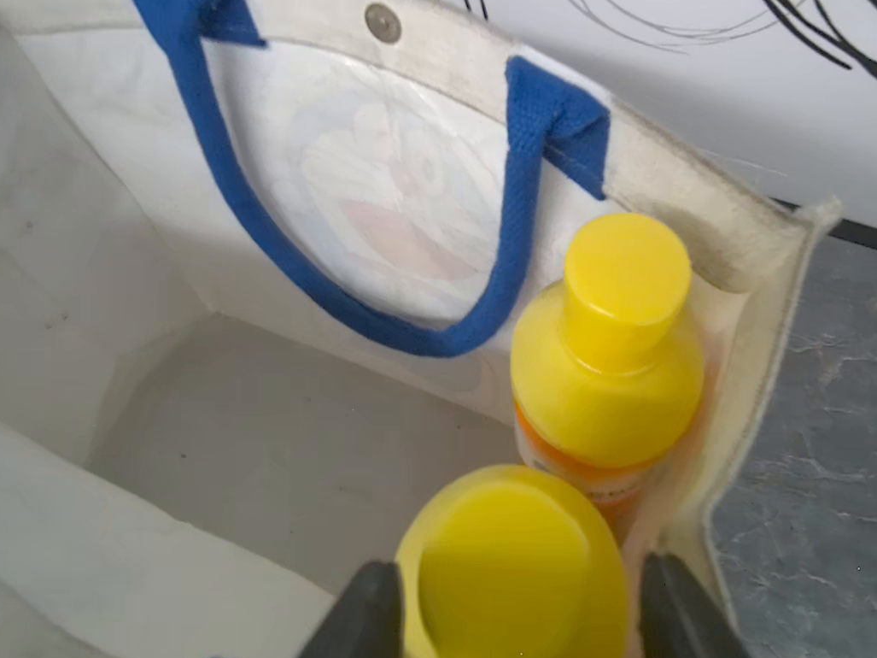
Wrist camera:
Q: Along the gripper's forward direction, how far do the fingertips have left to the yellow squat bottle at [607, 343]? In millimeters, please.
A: About 45 millimeters along the axis.
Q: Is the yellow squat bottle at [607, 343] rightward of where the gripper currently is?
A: yes
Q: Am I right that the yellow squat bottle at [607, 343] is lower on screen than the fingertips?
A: No.
